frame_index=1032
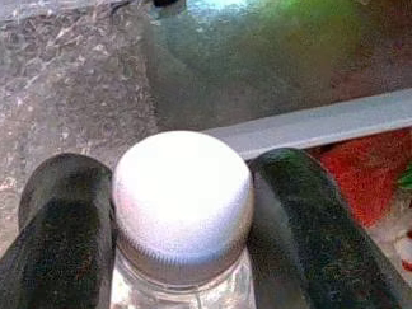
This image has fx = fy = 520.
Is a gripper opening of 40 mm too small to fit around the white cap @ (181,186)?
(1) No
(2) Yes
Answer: 1
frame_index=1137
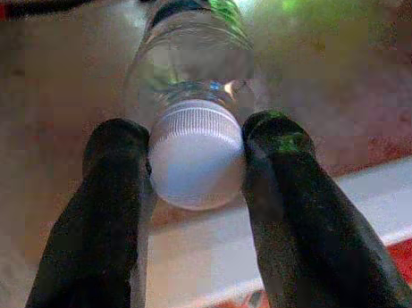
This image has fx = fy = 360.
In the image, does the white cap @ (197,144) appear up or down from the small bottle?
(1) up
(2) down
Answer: 2
